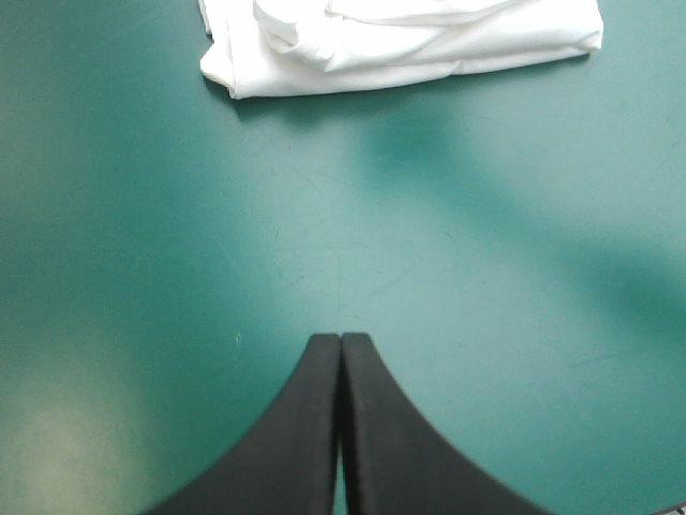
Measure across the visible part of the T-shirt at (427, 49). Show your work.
Real span ≈ 27.9 cm
Endpoints: (208, 49), (599, 49)
Span in pixels = 599 - 208 = 391 px
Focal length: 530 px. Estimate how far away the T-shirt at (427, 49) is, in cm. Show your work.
Depth = focal length · real span / span in pixels = 530 · 27.9 / 391 = 37.8 cm
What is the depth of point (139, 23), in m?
0.369
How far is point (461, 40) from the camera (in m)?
0.364
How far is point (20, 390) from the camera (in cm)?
30.5
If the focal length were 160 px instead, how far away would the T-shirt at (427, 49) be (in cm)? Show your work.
Depth = focal length · real span / span in pixels = 160 · 27.9 / 391 = 11.4 cm
